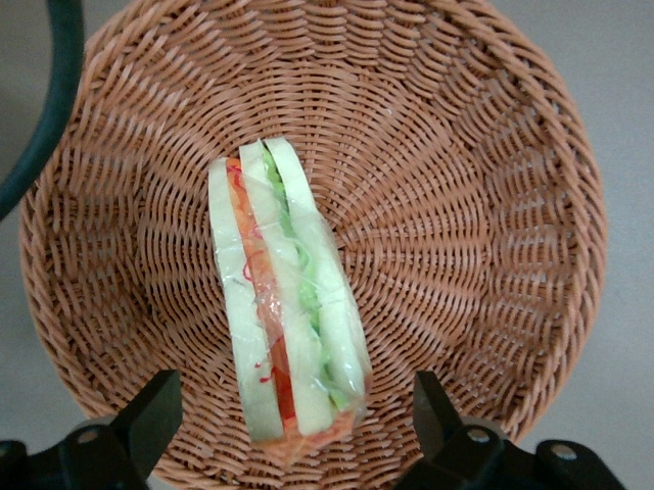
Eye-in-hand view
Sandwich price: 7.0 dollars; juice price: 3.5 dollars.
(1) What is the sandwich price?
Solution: 7.0 dollars
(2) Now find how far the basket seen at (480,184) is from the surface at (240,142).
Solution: 14.1 centimetres.
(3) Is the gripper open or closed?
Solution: The gripper is open.
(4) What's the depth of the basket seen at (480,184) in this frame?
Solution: 22.9 centimetres.
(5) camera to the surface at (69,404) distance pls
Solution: 27.4 centimetres.
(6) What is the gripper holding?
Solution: Nothing
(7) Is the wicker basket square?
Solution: No, the wicker basket is round.
